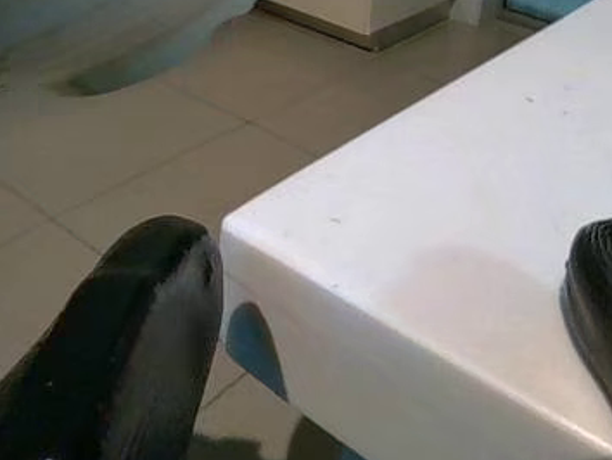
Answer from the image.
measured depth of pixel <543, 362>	10.5 cm.
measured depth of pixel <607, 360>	9.5 cm.
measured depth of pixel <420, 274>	12.4 cm.
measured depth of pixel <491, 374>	10.4 cm.
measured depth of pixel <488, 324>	11.3 cm.
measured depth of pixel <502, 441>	10.6 cm.
